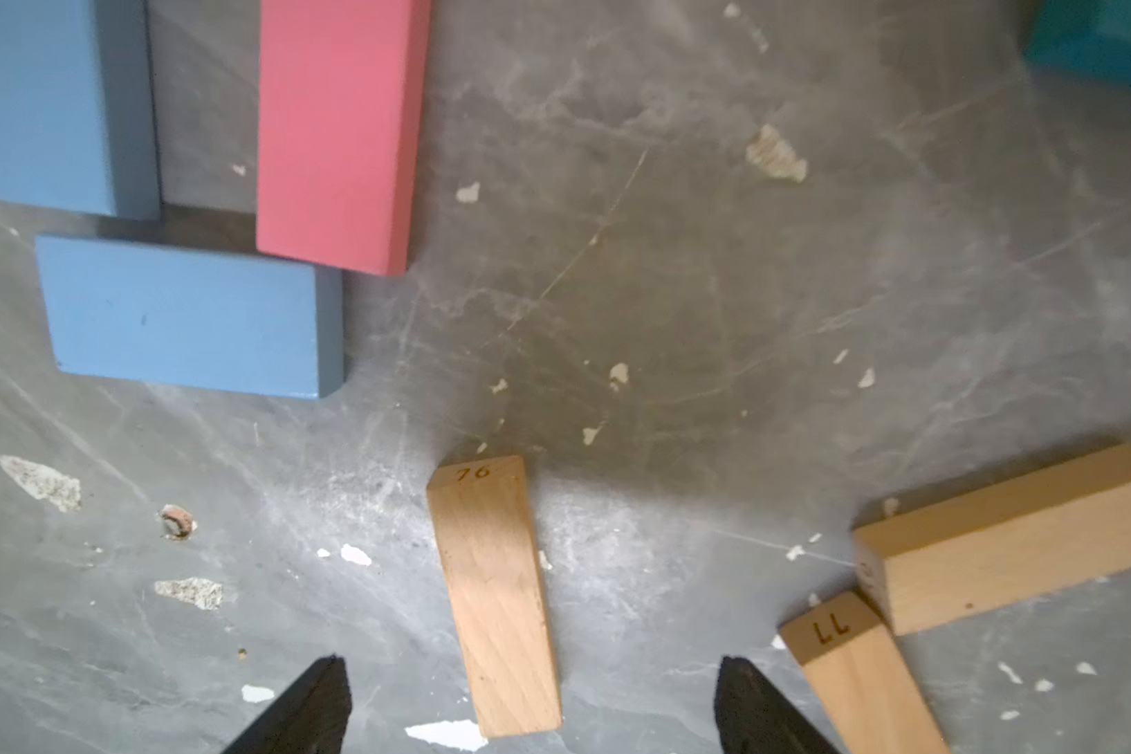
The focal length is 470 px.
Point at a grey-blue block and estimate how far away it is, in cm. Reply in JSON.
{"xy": [49, 64], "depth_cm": 9.1}
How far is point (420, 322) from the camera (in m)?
0.119
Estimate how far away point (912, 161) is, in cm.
10.9
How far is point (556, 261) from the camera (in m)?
0.115
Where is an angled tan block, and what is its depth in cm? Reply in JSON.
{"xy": [1073, 523], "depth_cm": 11.8}
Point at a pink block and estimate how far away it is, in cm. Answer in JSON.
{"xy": [339, 50], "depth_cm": 9.1}
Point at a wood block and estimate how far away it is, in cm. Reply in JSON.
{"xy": [478, 491], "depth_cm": 11.7}
